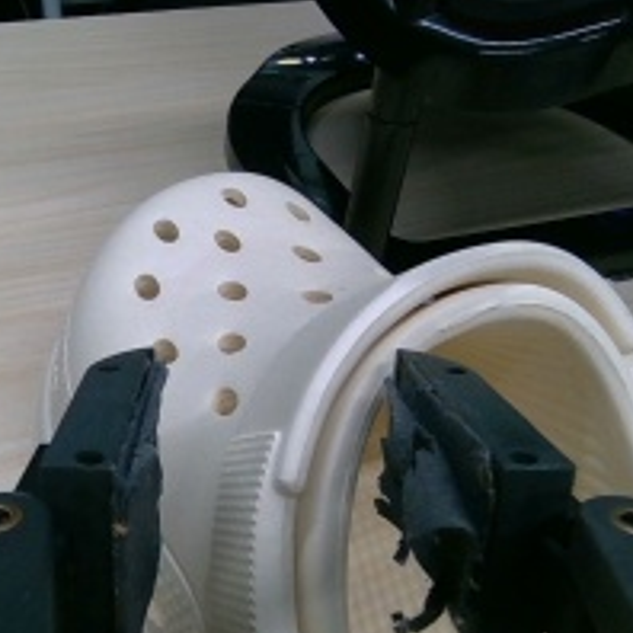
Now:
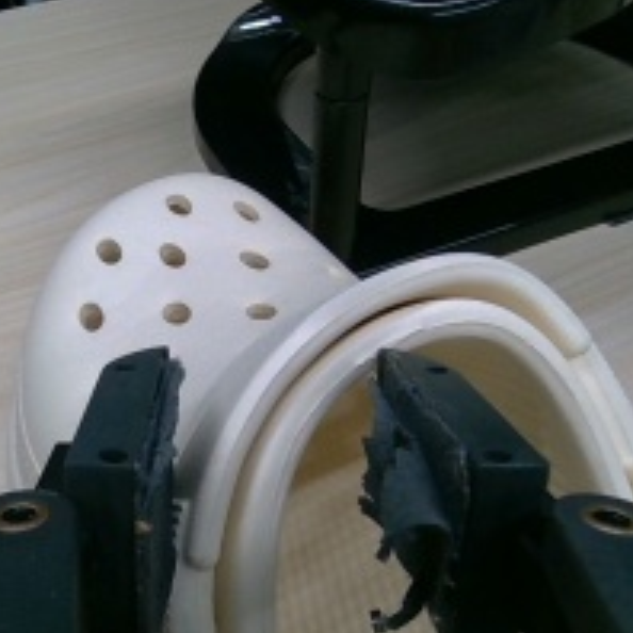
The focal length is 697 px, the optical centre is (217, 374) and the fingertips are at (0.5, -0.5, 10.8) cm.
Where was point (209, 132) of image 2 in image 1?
[241, 152]
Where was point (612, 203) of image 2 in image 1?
[617, 260]
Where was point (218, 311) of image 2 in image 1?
[275, 293]
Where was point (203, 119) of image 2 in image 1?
[236, 140]
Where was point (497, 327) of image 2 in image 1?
[562, 313]
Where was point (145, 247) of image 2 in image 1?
[201, 231]
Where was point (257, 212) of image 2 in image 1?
[308, 214]
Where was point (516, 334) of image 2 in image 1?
[578, 321]
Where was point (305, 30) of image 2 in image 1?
[361, 56]
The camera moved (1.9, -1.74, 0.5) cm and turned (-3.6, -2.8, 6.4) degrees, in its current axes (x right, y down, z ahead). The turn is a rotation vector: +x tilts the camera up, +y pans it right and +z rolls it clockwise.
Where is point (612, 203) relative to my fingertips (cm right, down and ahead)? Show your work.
Same point in image 1: (617, 260)
Lens distortion: small
Without the rotation = (617, 260) rotated by (3.6, 2.8, -6.4) degrees = (651, 162)
Shift in y = 162 − 203 = -41 px
Pixels from centre = 162 − 374 = -212 px
Depth = (focal length × move down − pixels from centre × move ahead) ÷ shift = (697 × (-1.74) − (-212) × 0.5) ÷ (-41) = (-1212.78 − (-106)) ÷ (-41) = -1106.78 ÷ (-41) = 27.0 cm
Right of the camera ≈ 15.4 cm
Down from the camera ≈ -6.8 cm
From the fingertips = (right, down, depth) − fingertips = (15.4, -6.8, 27.0) − (0.5, -0.5, 10.8) = (14.9, -6.3, 16.2) cm
Is that point where the fingertips would close? no
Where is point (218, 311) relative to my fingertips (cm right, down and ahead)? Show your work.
Same point in image 1: (275, 293)
Lens distortion: small
Without the rotation = (275, 293) rotated by (3.6, 2.8, -6.4) degrees = (298, 240)
Shift in x = 298 − 218 = 80 px
Pixels from centre = 298 − 217 = 81 px
Depth = (focal length × move right − pixels from centre × move ahead) ÷ shift = (697 × 1.9 − 81 × 0.5) ÷ 80 = (1324.3 − 40.5) ÷ 80 = 1283.8 ÷ 80 = 16.0 cm
Right of the camera = (x − centre x) × depth ÷ focal length = (218 − 217) × 16.0 ÷ 697 = 0.0 cm
Down from the camera = (y − centre y) × depth ÷ focal length = (311 − 374) × 16.0 ÷ 697 = -1.4 cm
From the fingertips = (right, down, depth) − fingertips = (0.0, -1.4, 16.0) − (0.5, -0.5, 10.8) = (-0.5, -0.9, 5.2) cm
Is that point where the fingertips would close? no
